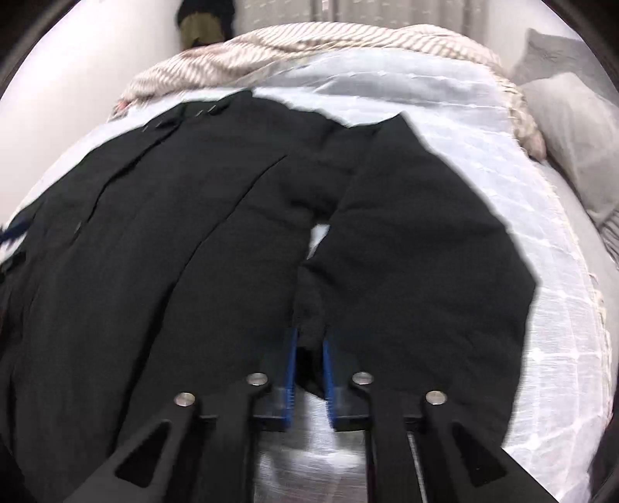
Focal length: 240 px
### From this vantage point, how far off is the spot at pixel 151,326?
The camera is 12.1 centimeters from the spot at pixel 151,326.

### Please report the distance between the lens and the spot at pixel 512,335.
Estimated at 10.6 centimeters.

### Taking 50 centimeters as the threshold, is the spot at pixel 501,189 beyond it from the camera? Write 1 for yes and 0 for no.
0

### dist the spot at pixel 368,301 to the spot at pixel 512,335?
Just about 10.1 centimeters.

